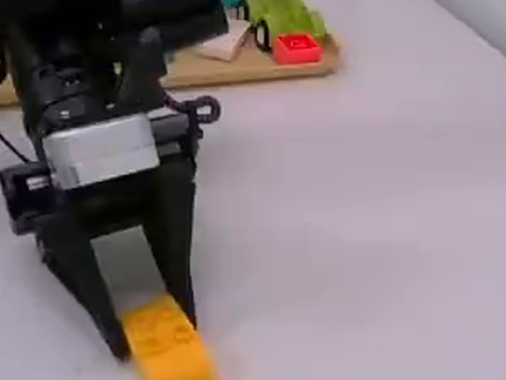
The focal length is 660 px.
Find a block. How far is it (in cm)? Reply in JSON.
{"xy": [173, 362], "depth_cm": 31.6}
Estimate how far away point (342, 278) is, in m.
0.395
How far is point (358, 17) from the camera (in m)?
0.703
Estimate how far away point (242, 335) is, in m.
0.357
